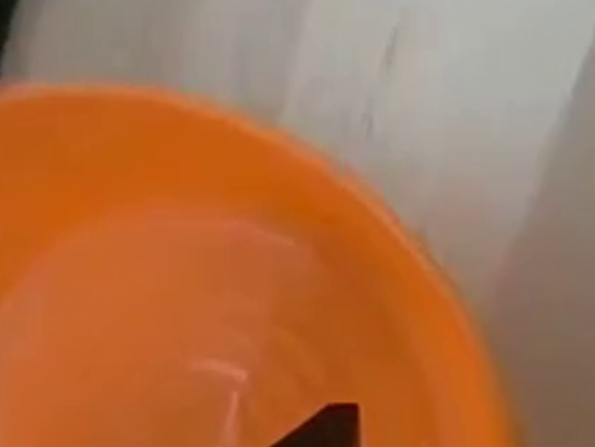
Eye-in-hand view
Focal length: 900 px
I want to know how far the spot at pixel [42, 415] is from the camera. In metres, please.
Around 0.172 metres.
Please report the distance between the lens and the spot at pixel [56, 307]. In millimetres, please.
Around 169 millimetres.
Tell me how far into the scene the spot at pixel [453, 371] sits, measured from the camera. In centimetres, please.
Around 14.8 centimetres.
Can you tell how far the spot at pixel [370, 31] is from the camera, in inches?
Around 6.1 inches.
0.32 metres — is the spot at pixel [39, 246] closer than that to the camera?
Yes.
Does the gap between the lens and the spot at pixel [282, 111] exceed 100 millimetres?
Yes.
